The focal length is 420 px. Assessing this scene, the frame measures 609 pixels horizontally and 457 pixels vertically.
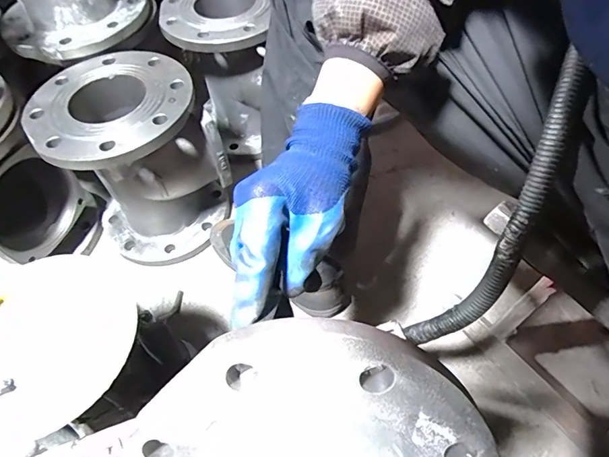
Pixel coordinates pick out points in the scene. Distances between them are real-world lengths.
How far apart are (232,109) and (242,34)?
17.4cm

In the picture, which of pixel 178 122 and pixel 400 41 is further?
pixel 178 122

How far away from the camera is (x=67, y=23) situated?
1.940 ft

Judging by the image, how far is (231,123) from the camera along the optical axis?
0.802 metres

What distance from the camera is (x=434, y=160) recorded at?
76.0cm

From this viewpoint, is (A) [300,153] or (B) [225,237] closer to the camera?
(A) [300,153]

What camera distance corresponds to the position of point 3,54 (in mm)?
625

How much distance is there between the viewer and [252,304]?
0.268m

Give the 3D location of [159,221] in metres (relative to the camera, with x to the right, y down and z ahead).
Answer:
(-0.229, -0.011, 0.657)

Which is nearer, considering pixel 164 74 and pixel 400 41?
pixel 400 41

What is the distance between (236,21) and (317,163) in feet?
1.493

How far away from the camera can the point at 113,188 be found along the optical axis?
0.596 meters

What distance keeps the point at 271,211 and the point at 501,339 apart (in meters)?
0.424

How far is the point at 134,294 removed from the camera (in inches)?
25.32

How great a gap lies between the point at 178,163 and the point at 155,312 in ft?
0.749

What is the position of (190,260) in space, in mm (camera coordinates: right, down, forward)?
(-186, 52, 679)

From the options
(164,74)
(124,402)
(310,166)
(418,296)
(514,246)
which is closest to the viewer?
(310,166)

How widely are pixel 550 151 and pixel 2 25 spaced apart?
73.8cm

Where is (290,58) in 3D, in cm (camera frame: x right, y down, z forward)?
(-1.5, -17.3, 42.6)

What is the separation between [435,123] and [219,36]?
1.247 feet

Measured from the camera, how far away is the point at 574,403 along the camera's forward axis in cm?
50.5

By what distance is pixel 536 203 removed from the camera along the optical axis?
0.320 metres

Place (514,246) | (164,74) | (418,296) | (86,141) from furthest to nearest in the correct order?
1. (418,296)
2. (164,74)
3. (86,141)
4. (514,246)
